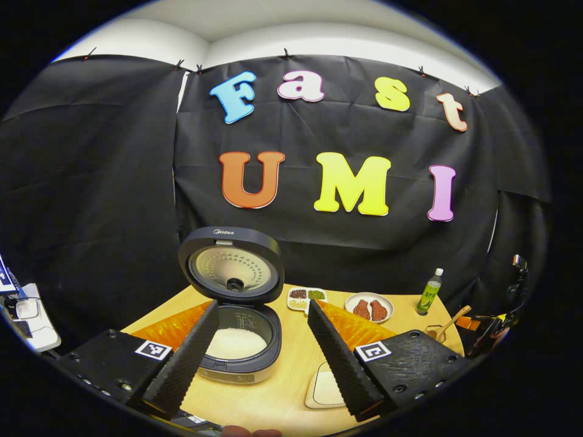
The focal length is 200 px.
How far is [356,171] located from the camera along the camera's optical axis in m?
0.784

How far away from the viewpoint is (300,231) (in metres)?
0.843

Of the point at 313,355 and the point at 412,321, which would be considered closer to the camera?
the point at 313,355

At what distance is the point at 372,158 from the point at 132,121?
3.664 feet

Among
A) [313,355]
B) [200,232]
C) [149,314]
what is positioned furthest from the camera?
[149,314]

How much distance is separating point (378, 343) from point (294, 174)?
0.799 meters

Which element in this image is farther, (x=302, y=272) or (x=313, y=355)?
(x=302, y=272)

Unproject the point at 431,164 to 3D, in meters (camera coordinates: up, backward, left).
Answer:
(0.289, -0.711, -0.675)

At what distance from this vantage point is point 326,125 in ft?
2.485

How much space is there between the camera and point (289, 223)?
0.848 m

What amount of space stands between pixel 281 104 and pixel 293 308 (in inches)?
37.79

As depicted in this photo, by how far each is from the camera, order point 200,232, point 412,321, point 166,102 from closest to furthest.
point 200,232
point 412,321
point 166,102

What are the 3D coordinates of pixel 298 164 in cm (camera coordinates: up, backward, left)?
(26.6, -80.7, -3.4)

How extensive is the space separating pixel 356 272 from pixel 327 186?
0.461 metres

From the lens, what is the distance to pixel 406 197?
757 mm

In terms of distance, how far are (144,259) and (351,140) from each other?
1154 millimetres

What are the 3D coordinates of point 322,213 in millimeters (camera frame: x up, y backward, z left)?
(25, -828, -133)

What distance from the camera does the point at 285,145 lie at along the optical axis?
0.796 meters

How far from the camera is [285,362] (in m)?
0.351

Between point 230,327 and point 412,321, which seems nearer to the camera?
point 230,327

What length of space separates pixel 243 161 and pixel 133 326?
867mm

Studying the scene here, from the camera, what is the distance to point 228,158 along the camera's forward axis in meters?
0.833

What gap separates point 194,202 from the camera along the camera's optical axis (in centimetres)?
87.9
